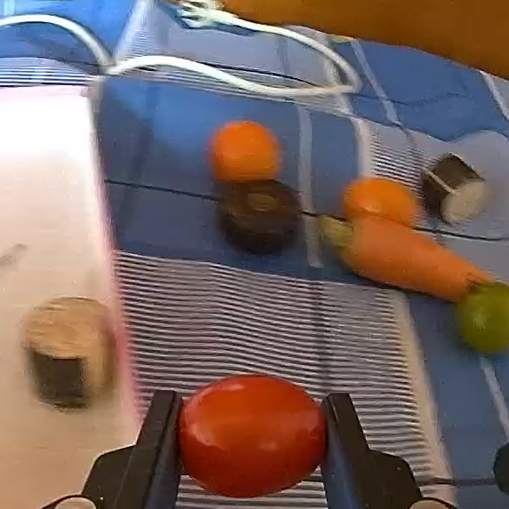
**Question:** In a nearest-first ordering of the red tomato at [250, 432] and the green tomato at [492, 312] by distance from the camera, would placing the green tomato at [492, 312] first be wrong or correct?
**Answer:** wrong

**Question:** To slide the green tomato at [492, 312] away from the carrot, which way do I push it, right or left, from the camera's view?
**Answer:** right

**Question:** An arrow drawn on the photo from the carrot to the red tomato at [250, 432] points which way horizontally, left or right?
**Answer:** left

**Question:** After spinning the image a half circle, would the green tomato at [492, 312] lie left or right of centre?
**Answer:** left

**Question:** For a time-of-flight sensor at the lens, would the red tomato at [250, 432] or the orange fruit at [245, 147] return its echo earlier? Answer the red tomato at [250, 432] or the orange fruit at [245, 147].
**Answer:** the red tomato

